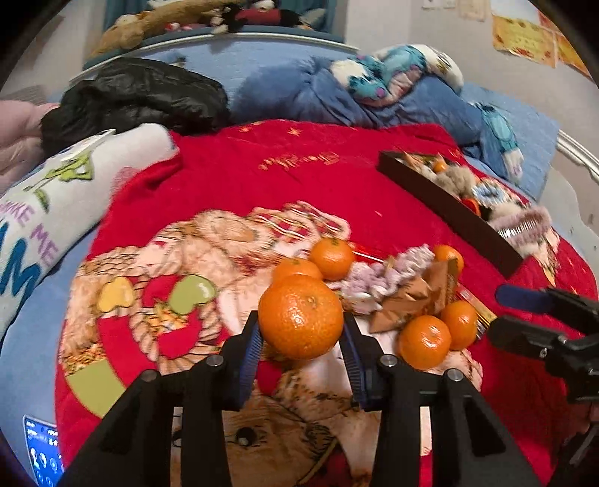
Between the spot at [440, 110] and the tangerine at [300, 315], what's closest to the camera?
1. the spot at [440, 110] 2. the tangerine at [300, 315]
2

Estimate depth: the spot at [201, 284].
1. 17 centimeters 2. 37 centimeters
1

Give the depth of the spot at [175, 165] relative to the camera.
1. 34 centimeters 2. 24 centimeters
1

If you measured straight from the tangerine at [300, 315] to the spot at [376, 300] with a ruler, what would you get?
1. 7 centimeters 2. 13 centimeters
1

